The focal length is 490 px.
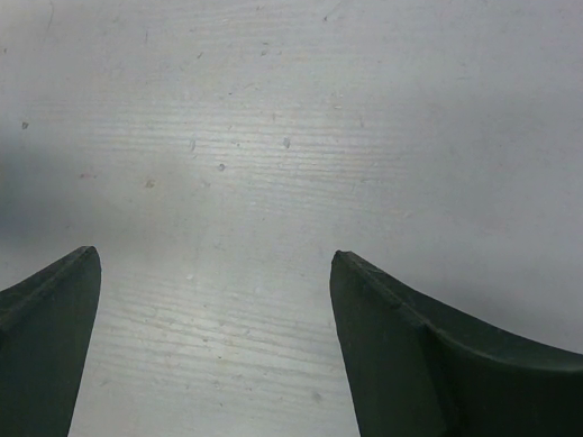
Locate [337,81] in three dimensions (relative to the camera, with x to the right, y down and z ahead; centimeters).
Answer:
(2.3, -7.1, 25.6)

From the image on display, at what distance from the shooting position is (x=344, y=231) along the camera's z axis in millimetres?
255

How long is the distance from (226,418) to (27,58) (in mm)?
246

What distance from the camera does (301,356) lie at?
0.26 metres

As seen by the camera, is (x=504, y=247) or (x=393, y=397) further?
(x=504, y=247)

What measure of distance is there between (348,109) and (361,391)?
0.538ft

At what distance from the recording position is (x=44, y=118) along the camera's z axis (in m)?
0.28

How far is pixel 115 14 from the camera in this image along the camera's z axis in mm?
273

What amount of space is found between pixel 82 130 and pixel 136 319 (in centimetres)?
11.6

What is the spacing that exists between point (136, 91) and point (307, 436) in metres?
0.21

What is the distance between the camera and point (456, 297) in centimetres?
24.8

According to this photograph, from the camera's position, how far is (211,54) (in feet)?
0.87

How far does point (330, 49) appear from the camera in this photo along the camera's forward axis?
0.26 metres

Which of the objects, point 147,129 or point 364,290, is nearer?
point 364,290

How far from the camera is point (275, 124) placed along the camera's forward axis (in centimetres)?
26.0

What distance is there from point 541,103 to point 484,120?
0.084 feet

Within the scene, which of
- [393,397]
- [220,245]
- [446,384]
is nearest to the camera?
[446,384]

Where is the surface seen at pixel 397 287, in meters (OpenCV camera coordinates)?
(0.023, 0.015, 0.113)

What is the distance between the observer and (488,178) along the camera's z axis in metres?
0.25

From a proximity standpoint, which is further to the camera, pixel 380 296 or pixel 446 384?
pixel 380 296

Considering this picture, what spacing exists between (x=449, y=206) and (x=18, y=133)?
0.829 ft

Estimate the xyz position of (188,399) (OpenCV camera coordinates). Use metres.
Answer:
(-0.057, 0.100, 0.267)

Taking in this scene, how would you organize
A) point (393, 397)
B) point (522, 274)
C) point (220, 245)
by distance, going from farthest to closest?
point (220, 245)
point (522, 274)
point (393, 397)
